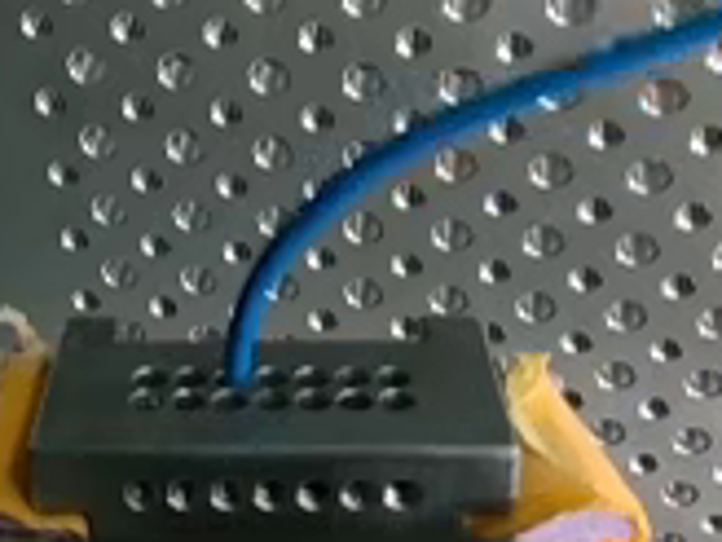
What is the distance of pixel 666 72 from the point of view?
0.880 ft

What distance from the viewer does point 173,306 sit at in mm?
330

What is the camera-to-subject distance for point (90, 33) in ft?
0.906

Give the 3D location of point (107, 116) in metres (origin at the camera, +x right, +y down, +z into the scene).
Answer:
(-0.056, -0.034, 0.290)

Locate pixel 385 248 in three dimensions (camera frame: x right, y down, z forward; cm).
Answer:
(0.6, -0.5, 30.8)

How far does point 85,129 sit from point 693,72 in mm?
130

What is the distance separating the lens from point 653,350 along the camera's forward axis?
32.2cm

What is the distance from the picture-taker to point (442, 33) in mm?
268

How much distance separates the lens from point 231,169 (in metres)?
0.297

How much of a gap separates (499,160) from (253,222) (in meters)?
0.059

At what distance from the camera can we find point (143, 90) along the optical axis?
285 mm

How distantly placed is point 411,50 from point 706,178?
6.8 cm

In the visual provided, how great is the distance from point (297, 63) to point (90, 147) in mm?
56

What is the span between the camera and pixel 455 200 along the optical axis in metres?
0.296

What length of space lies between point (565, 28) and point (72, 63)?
0.345 ft

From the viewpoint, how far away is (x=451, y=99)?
11.00 inches

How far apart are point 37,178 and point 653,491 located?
0.175 meters

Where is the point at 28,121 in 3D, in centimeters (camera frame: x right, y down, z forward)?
(-7.5, -3.4, 29.4)
